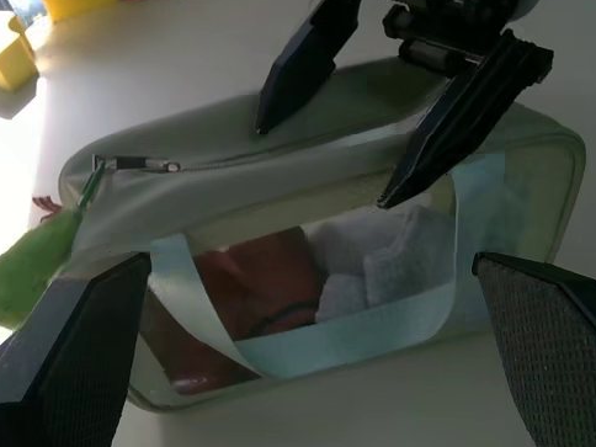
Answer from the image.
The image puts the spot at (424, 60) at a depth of 9 inches.
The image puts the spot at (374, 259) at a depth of 10 inches.
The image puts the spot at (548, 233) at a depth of 10 inches.
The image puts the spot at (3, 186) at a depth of 18 inches.
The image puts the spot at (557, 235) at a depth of 10 inches.
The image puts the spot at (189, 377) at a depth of 11 inches.
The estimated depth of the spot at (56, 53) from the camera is 24 inches.
